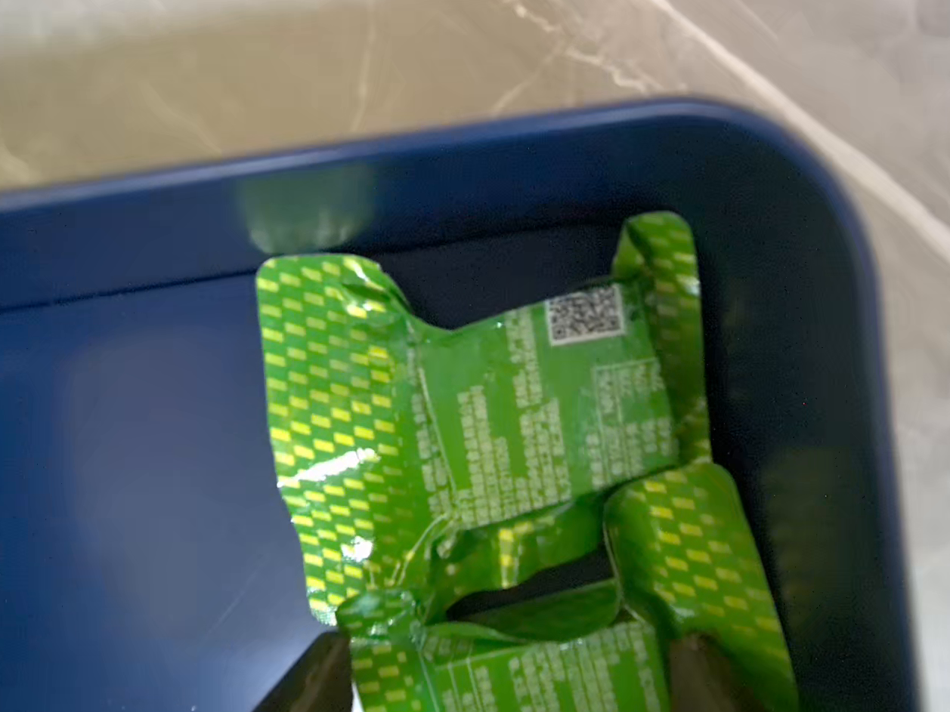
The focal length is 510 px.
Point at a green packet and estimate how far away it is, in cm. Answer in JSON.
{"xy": [490, 447], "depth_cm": 8.9}
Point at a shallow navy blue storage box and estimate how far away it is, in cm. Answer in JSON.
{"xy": [36, 617], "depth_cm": 10.7}
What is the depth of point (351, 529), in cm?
9.2
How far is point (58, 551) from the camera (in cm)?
10.6
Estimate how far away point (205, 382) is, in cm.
10.4
